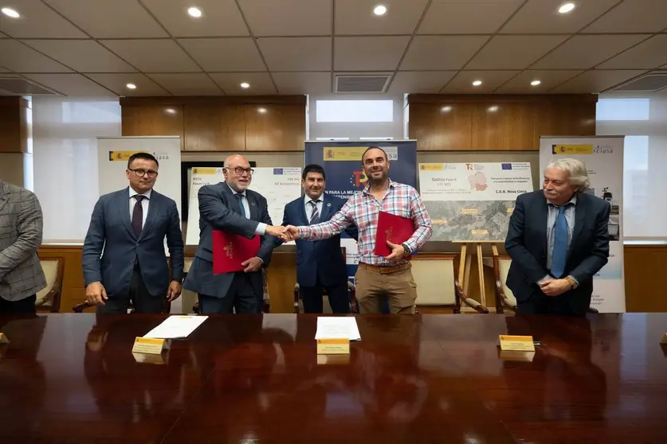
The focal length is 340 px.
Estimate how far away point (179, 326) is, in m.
1.43
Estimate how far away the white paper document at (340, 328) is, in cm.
141.2
